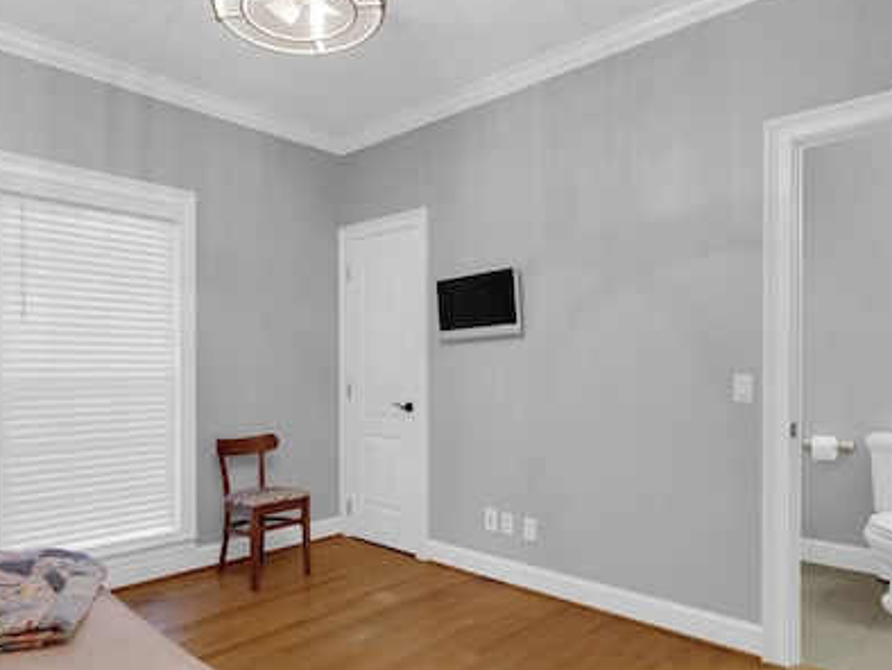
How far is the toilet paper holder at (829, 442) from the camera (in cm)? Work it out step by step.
Endpoints: (801, 443), (855, 446)
True size ≈ 32.8 cm
Size in pixels = sqrt((855 - 801)^2 + (446 - 443)^2) = 54 px
Focal length ≈ 620 px
Depth = focal length * true size / size in pixels = 620 * 32.8 / 54 = 376.6 cm
